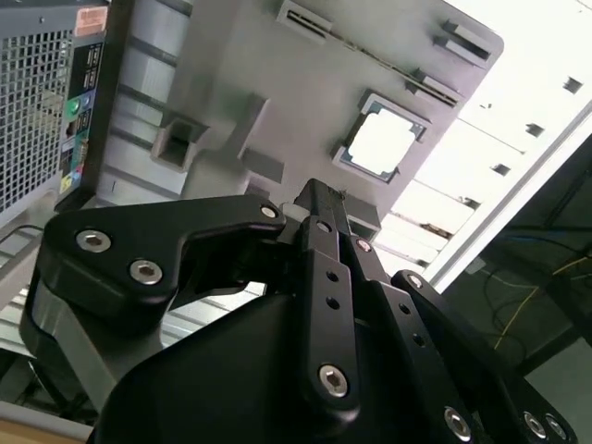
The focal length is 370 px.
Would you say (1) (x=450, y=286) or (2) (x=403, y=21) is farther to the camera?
(1) (x=450, y=286)

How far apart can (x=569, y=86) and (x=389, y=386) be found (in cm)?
31.9

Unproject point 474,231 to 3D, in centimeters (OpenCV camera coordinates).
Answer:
(17.6, 1.1, 35.8)

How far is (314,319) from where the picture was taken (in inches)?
2.92

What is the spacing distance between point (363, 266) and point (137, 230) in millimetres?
66

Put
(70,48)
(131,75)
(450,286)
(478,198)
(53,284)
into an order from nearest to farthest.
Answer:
(53,284), (70,48), (131,75), (478,198), (450,286)

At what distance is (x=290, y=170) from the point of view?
1.068 feet

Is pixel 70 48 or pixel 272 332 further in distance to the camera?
pixel 70 48

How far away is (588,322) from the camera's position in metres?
1.190

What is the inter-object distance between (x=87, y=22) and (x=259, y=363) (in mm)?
262

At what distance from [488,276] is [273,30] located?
4.623ft

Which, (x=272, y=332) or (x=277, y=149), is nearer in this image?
(x=272, y=332)

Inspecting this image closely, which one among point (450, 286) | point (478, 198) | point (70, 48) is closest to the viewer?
point (70, 48)

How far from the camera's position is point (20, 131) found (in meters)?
0.216

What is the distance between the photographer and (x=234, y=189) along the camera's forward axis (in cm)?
18.2

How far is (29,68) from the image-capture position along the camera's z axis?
20.2 cm

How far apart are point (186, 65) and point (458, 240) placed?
0.296 m

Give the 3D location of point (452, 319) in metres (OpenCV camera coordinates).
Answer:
(0.045, 0.028, 0.104)

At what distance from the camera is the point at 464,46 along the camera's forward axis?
0.249 meters

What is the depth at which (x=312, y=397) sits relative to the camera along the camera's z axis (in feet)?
0.191

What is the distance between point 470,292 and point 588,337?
1.274 feet

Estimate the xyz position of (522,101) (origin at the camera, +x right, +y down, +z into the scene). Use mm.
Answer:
(184, -96, 292)

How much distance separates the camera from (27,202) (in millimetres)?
254
